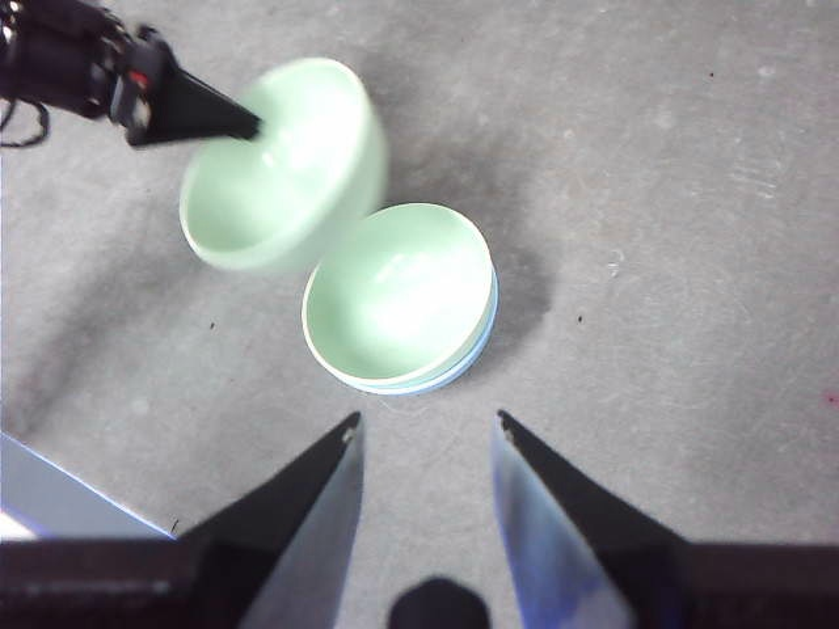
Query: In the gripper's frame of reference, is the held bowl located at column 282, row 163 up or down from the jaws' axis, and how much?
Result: Moving 1.3 centimetres up aligns it.
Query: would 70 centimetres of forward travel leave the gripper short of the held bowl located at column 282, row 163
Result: no
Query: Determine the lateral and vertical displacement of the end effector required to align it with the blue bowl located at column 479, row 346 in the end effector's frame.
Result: In the gripper's frame, pointing the fingers straight at the blue bowl located at column 479, row 346 calls for a shift of 3.2 centimetres to the right and 8.6 centimetres down.
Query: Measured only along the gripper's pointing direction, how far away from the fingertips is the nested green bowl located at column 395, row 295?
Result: Approximately 29.4 centimetres.
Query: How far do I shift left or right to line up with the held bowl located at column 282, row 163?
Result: 11.5 centimetres to the left to line up with the held bowl located at column 282, row 163.
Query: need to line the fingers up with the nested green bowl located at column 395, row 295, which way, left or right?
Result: Should be left.
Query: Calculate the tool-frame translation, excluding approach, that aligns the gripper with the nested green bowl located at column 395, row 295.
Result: The sideways and vertical offset from the gripper's axis to the nested green bowl located at column 395, row 295 is 2.5 centimetres to the left and 7.3 centimetres down.
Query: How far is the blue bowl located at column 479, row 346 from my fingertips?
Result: Looks like 24.8 centimetres.
